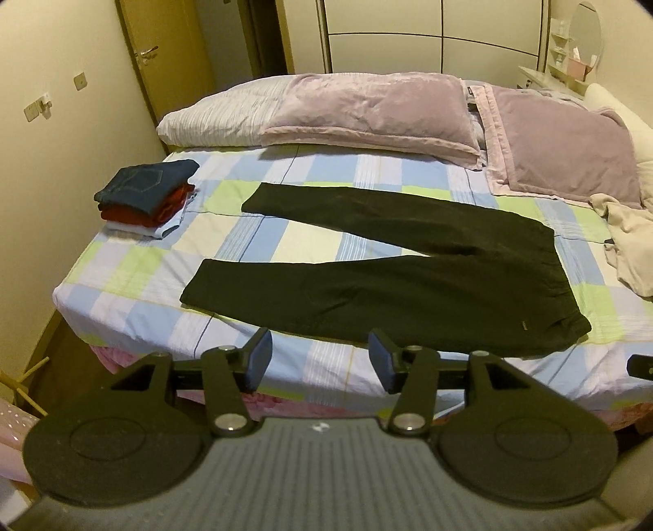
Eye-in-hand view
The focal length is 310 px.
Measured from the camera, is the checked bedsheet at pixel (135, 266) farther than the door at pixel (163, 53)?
No.
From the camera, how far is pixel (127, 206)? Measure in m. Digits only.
0.721
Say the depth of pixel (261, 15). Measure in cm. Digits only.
219.0
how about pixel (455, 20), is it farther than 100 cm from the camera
Yes.
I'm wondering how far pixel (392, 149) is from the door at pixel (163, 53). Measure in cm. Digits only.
164.0
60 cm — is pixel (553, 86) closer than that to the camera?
No.
